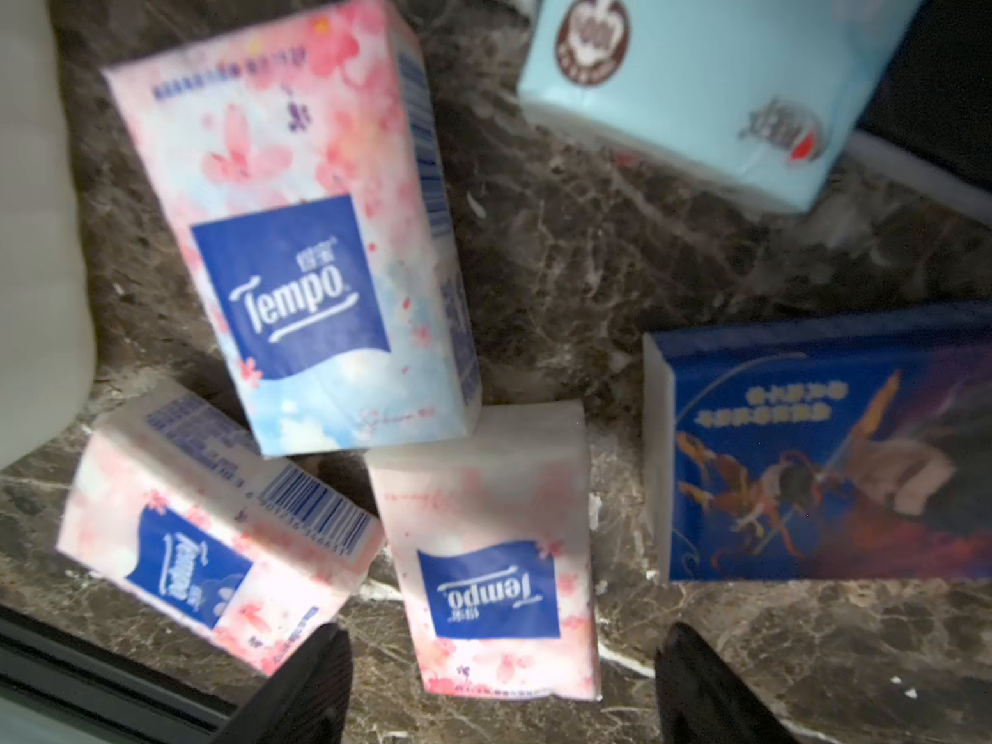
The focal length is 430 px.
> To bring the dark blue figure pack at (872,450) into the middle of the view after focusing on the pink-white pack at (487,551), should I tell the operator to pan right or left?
Right.
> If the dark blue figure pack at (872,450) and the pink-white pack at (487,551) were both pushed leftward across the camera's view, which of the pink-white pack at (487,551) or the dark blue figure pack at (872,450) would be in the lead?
The pink-white pack.
